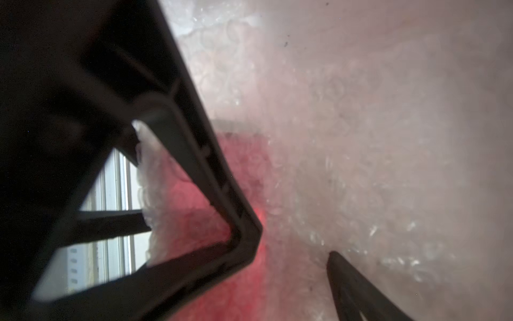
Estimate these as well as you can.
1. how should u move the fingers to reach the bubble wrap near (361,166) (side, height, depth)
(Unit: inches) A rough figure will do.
right 2, up 2 and forward 1
